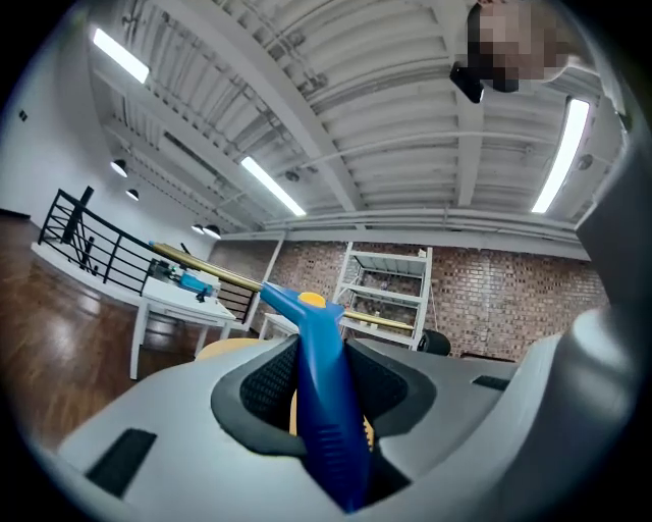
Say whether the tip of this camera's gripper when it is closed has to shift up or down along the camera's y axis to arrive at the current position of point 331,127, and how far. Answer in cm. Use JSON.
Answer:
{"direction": "up", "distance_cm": 163.7}

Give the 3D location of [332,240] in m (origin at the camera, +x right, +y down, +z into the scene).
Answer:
(0.141, -0.382, 3.117)

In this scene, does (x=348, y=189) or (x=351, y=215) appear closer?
(x=348, y=189)

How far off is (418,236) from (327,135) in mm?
2004

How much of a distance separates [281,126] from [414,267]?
2505mm

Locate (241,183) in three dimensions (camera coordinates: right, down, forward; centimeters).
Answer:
(-161.0, -145.9, 257.0)

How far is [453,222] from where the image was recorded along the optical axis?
1761 millimetres

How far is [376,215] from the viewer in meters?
2.421

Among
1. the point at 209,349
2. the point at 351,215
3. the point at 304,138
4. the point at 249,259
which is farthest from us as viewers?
the point at 249,259

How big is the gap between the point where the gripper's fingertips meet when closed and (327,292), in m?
2.599

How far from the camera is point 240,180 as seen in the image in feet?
8.365

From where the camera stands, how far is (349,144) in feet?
5.521

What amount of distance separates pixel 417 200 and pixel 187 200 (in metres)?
6.583

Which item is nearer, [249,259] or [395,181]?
[395,181]

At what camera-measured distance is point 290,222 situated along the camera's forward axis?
342.7 centimetres

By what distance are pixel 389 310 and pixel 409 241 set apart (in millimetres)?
1165

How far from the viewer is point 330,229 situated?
3274mm

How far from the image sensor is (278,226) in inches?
145.92

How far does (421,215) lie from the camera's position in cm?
202.0

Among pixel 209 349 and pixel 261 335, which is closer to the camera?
pixel 209 349

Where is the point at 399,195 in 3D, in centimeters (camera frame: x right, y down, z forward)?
(119.3, -102.4, 223.1)

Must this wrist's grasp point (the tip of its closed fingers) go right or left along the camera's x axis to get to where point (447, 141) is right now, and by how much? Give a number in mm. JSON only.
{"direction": "right", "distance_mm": 1323}

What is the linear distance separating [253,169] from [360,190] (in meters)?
1.674

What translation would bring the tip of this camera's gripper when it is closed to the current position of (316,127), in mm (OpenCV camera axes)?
(-113, -1515, 1299)

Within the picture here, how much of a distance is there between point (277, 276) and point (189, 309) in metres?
2.484

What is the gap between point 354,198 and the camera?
2.294 metres

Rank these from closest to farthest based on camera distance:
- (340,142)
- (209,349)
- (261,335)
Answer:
1. (209,349)
2. (340,142)
3. (261,335)
